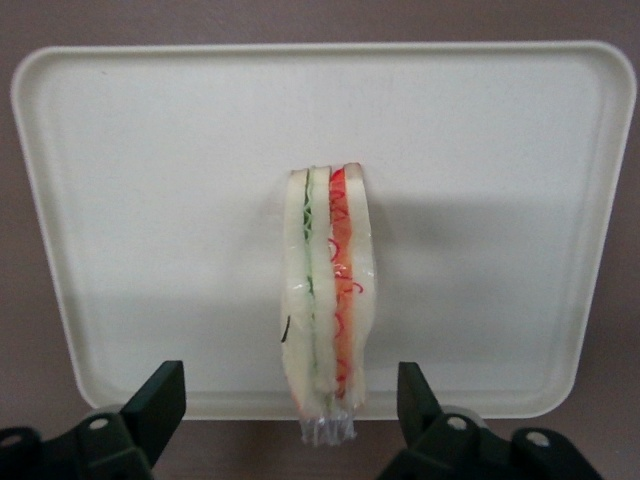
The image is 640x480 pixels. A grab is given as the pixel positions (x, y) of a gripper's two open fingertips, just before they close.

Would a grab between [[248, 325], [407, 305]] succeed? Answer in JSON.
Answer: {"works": true}

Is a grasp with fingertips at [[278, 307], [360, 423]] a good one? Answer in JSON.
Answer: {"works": false, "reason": "slips"}

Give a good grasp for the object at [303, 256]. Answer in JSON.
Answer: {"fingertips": [[261, 307], [393, 304]]}

